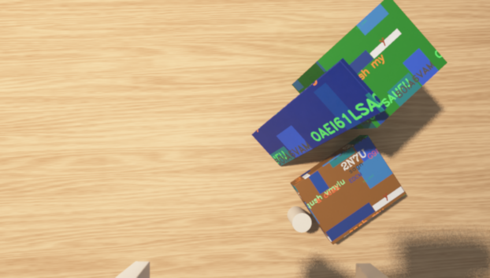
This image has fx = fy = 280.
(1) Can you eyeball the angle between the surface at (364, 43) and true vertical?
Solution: 90 degrees
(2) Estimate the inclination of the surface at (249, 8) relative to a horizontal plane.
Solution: 0 degrees
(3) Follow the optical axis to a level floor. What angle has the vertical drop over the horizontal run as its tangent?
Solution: 88 degrees
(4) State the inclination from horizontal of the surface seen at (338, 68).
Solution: 56 degrees
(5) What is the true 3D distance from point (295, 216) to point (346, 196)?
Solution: 6 cm
